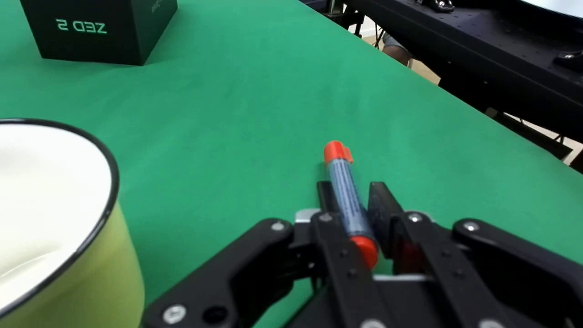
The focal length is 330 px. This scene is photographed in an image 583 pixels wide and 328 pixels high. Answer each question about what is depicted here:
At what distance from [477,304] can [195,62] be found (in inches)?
14.63

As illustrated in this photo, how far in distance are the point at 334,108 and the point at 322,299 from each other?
0.869 feet

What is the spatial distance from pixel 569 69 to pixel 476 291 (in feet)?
1.289

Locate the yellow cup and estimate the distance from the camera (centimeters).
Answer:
[107,264], 11.5 centimeters

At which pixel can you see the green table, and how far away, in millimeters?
[227,136], 283 millimeters

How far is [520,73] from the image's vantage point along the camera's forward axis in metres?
0.370

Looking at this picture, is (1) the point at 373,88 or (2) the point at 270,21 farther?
(2) the point at 270,21

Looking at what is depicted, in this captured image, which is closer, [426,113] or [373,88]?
[426,113]

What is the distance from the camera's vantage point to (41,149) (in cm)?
13.2

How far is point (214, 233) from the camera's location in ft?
0.685

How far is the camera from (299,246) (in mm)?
119

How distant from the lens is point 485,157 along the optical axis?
296 mm

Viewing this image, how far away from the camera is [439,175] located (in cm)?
27.1

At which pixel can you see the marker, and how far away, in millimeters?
(345,191), 182 millimeters

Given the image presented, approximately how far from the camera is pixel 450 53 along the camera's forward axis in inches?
17.15

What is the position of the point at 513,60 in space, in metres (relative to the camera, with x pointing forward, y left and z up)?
(0.373, -0.245, 0.117)

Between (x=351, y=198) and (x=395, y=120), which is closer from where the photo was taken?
(x=351, y=198)

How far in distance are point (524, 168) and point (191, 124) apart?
29.2 cm

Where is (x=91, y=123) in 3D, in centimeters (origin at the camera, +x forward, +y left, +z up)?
(27.9, 16.9, 3.5)

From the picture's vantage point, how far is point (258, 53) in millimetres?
416
